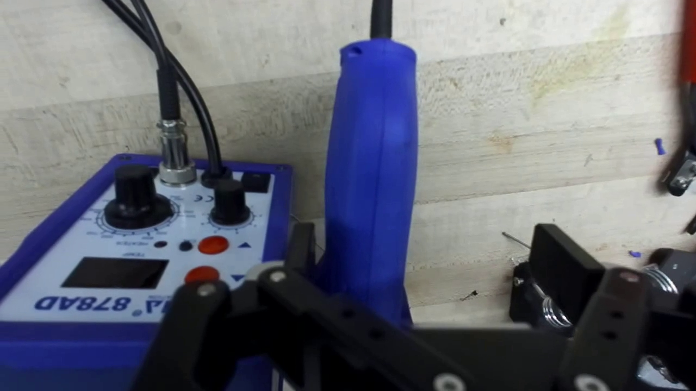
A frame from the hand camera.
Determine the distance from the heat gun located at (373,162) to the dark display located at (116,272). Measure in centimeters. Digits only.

10

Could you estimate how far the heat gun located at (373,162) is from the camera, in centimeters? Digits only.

15

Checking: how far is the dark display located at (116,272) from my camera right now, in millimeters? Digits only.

147

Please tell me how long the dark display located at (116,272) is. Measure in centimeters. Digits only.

3

